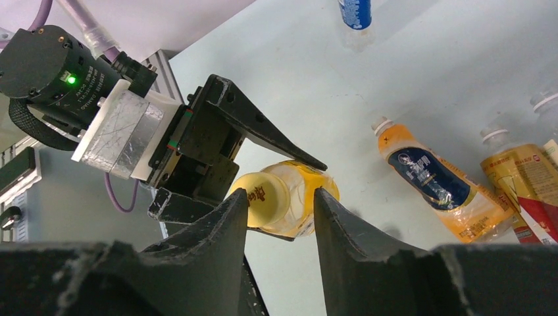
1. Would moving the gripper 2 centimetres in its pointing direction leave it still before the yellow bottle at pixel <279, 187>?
no
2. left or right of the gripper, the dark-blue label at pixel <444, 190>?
right
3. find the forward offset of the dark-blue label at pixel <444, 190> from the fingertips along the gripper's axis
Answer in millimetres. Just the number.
116
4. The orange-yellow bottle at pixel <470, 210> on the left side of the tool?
no
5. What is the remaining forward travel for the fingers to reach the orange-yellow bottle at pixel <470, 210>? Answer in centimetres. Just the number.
8.7
